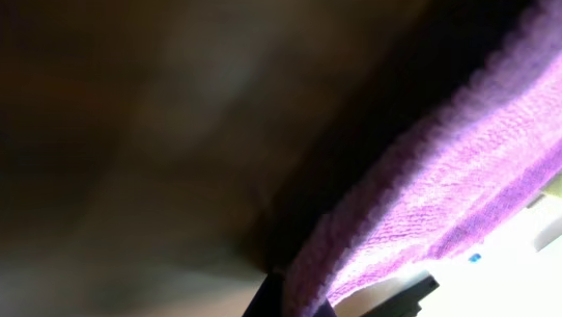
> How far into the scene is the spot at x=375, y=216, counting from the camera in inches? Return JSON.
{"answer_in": 3.4}
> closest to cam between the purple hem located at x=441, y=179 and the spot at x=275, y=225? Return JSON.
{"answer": "spot at x=275, y=225"}
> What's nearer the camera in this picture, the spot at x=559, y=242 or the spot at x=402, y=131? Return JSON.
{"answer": "spot at x=402, y=131"}
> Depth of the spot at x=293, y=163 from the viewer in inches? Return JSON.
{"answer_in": 3.1}
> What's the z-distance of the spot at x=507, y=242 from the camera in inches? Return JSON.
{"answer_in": 123.6}
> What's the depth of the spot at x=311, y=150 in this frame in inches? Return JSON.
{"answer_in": 3.1}
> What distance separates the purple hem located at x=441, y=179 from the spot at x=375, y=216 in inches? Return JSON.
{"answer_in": 1.9}
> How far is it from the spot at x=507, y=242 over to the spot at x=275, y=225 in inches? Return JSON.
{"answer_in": 150.7}
